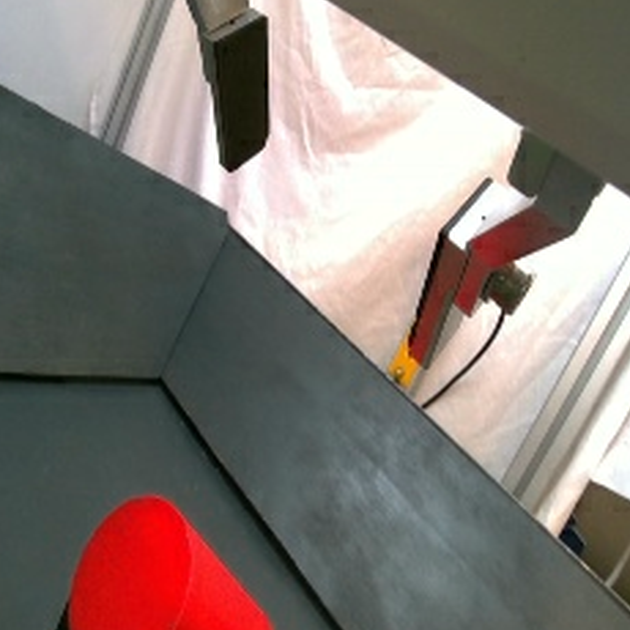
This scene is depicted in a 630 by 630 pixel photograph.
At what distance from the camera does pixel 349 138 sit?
72.4cm

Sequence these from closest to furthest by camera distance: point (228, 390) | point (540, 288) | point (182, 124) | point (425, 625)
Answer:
point (425, 625), point (228, 390), point (540, 288), point (182, 124)

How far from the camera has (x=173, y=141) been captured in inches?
35.06

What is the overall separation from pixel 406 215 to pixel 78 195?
432 millimetres

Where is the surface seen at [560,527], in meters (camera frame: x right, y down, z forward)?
(0.281, 0.183, 0.497)

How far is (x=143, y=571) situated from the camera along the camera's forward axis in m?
0.161

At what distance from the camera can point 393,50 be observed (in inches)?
27.68

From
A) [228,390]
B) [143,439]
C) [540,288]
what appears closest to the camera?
[143,439]

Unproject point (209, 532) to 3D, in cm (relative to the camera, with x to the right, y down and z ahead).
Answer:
(-9.7, 15.0, 38.8)

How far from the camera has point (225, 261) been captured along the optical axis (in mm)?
624

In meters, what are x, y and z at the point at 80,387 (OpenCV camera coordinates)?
(-0.240, 0.056, 0.428)

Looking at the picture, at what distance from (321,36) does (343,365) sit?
0.474 m

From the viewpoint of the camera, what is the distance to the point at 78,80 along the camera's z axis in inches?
36.03

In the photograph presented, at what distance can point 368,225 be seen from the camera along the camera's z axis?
2.196ft

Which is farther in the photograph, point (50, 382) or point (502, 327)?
point (502, 327)

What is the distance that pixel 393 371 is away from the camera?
588 millimetres

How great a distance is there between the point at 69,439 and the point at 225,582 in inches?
9.51

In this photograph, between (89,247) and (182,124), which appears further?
(182,124)

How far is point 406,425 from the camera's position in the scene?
0.496 m

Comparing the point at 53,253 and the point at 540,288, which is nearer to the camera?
the point at 53,253

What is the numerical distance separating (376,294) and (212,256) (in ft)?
0.805

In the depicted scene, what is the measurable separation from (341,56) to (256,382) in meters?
0.471

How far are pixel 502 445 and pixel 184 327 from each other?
424 millimetres
